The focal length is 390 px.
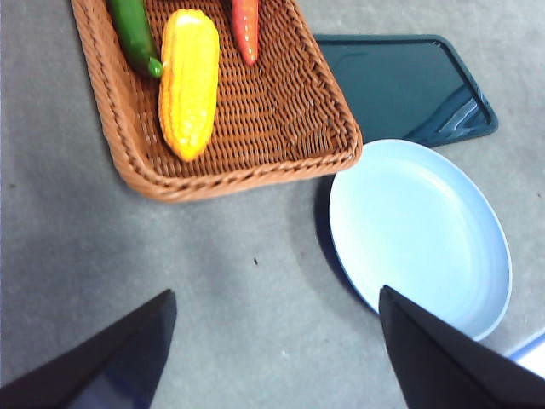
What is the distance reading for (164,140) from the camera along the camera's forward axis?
0.325 metres

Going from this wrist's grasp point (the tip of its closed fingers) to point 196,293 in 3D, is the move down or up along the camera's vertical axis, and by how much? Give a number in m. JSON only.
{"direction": "down", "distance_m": 0.037}

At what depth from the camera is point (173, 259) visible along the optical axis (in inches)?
11.70

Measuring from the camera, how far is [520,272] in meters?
0.426

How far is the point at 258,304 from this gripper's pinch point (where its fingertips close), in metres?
0.190

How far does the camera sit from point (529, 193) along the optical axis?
491 millimetres

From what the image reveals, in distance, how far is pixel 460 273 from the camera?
1.280 ft

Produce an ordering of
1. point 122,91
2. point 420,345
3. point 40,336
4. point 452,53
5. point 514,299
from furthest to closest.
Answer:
point 452,53, point 514,299, point 122,91, point 40,336, point 420,345

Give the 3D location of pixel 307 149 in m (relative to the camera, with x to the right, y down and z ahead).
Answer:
(0.027, -0.051, 0.354)

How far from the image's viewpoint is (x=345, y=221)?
367 mm

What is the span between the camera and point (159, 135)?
325 millimetres

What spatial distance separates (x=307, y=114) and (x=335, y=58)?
147 millimetres

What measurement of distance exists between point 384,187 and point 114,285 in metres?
0.271

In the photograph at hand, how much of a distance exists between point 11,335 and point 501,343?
406 millimetres

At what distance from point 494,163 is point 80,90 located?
1.546ft

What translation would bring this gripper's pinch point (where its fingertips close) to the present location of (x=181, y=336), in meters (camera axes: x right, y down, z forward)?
(-0.070, 0.064, 0.153)

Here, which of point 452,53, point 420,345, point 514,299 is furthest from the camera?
point 452,53

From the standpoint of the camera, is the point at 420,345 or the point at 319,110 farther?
the point at 319,110

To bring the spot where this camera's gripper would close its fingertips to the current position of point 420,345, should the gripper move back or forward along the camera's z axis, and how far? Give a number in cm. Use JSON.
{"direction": "back", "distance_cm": 3.1}

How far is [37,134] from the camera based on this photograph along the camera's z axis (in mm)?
302

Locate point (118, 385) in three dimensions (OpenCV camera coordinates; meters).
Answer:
(-0.036, 0.041, 0.087)

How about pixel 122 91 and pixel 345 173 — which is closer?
pixel 122 91

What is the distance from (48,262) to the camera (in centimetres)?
26.6

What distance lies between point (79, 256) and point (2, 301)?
0.052 metres

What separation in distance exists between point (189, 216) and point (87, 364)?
241 millimetres

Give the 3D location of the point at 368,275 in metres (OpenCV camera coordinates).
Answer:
(0.081, 0.064, 0.349)
